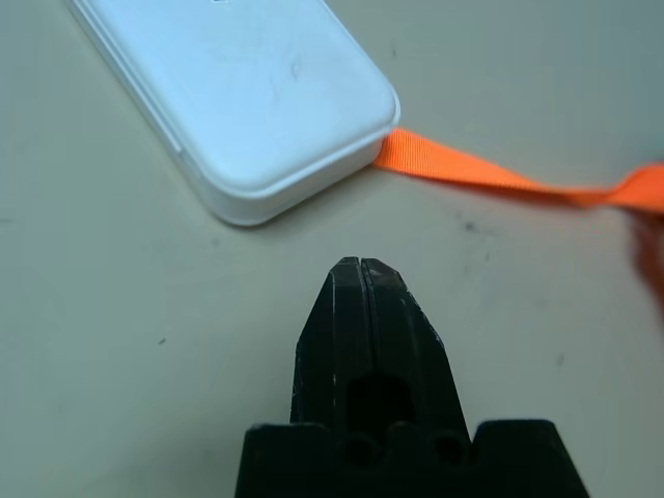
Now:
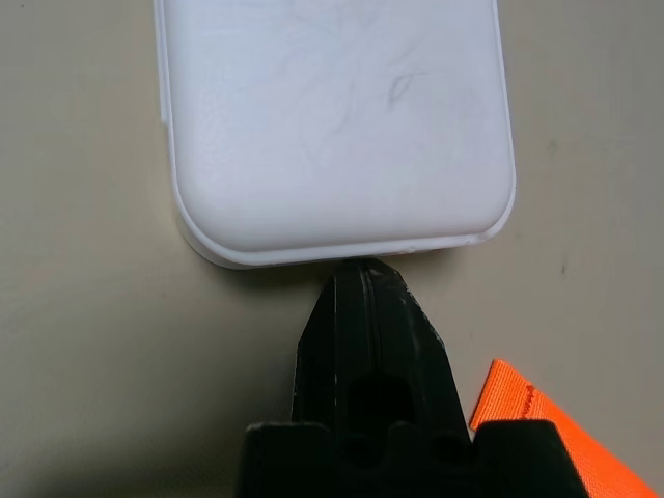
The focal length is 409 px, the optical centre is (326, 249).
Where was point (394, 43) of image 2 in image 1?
out of view
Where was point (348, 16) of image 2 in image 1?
out of view
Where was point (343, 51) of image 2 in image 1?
out of view
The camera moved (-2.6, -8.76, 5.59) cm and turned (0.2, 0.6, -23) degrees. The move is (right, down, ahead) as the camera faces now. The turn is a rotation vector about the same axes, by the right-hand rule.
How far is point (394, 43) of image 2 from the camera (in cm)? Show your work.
Same point in image 1: out of view, so can't triangulate
Estimated depth ≈ 10.1 cm
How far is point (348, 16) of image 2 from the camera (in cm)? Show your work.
Same point in image 1: out of view, so can't triangulate
Estimated depth ≈ 9.8 cm
